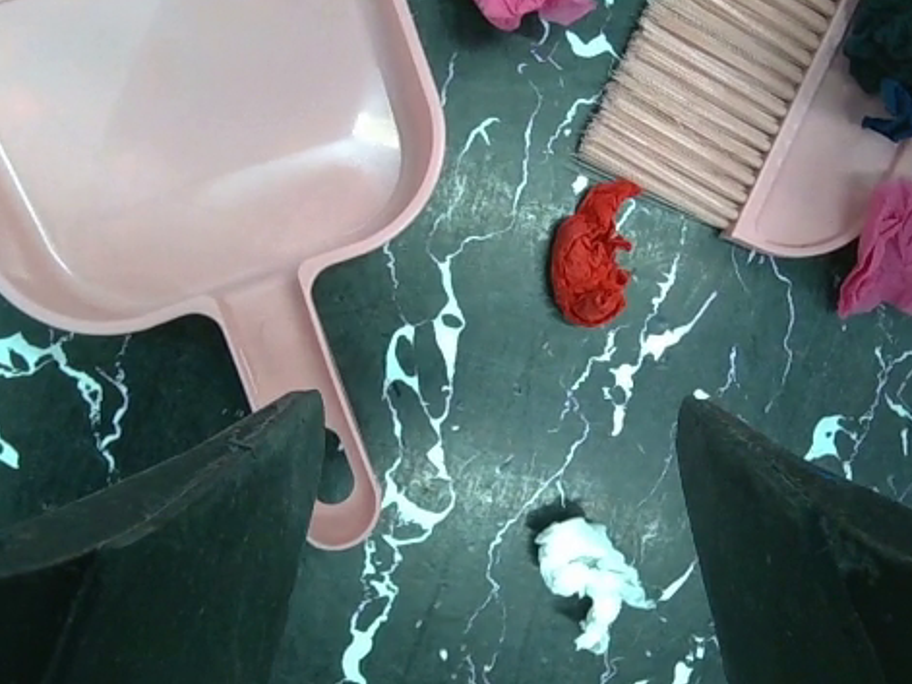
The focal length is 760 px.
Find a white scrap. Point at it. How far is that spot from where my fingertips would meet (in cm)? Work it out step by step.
Where the fingertips would meet: pixel (499, 414), depth ~ 14.9 cm
White scrap: pixel (585, 568), depth ~ 26.9 cm
Ahead = object depth - fingertip depth = 26.9 - 14.9 = 12.0 cm
Right of the fingertips ~ 2.9 cm
Down from the fingertips ~ 6.9 cm
Straight-line distance = sqrt(ahead**2 + right**2 + down**2) = sqrt(12.0**2 + 2.9**2 + 6.9**2) = 14.1 cm
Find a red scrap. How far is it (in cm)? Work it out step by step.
Position in the image: (591, 247)
Edge pixels: (583, 326), (599, 182)
Apparent size = sqrt((599 - 583)**2 + (326 - 182)**2) = 145 px
True size ~ 5.1 cm
Depth = focal length * true size / apparent size = 760 * 5.1 / 145 = 26.7 cm
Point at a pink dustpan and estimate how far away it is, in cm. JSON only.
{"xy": [175, 124], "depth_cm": 24.1}
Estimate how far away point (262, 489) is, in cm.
11.3
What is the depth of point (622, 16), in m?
0.265
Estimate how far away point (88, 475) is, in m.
0.247
